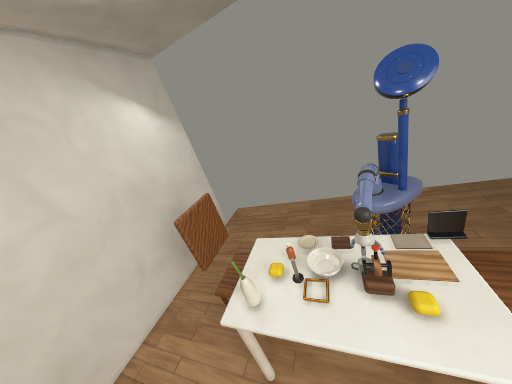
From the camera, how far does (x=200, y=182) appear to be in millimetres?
2963

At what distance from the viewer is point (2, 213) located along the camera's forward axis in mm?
1198

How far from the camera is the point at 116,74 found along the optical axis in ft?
6.503

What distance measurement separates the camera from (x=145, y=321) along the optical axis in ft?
6.275

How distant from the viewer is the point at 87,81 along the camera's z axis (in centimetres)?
172.9

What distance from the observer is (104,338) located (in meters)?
1.588

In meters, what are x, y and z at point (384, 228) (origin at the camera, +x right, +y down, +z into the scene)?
(1.108, 0.315, 1.551)

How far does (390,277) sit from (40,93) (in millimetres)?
2710

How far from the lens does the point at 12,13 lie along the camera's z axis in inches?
48.21

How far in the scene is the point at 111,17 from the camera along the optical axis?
1557mm

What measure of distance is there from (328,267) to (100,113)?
2.450 metres

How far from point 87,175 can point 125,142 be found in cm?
52.9

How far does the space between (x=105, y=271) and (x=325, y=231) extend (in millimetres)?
2467

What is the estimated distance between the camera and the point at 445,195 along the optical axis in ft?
7.644

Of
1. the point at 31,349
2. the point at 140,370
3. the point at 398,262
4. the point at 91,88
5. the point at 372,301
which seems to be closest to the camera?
the point at 372,301

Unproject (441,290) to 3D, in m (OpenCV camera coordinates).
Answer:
(0.846, 0.449, 0.820)

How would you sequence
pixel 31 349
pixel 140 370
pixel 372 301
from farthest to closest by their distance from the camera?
pixel 140 370
pixel 31 349
pixel 372 301

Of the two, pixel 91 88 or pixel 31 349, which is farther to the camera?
pixel 91 88

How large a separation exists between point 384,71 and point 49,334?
284.6 cm

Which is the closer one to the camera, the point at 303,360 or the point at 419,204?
the point at 303,360

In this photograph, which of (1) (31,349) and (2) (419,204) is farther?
(2) (419,204)

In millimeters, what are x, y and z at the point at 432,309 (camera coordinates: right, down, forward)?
(717, 477, 730)

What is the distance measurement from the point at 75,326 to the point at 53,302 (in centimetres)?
27.2
